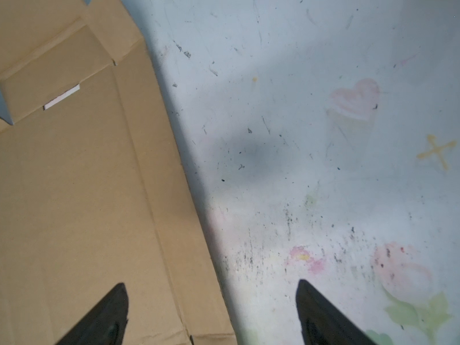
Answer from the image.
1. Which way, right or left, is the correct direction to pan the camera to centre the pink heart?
Right.
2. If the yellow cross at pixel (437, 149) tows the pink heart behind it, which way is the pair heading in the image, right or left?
Right.
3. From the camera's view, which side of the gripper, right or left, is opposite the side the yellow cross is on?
Left.
